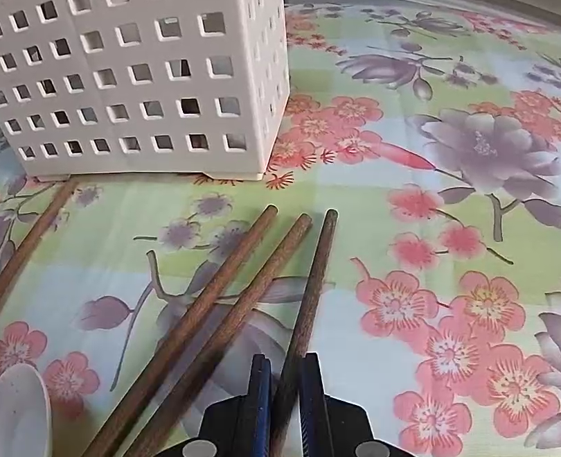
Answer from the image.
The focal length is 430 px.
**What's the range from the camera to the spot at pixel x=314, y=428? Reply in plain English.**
The spot at pixel x=314, y=428 lies at roughly 81 mm from the camera.

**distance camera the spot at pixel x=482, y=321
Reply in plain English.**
The image puts the spot at pixel x=482, y=321 at a depth of 136 mm.

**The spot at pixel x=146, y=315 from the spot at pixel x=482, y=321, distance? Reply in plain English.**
The Euclidean distance from the spot at pixel x=146, y=315 to the spot at pixel x=482, y=321 measures 122 mm.

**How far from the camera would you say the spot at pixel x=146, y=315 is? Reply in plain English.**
The distance between the lens and the spot at pixel x=146, y=315 is 151 mm.

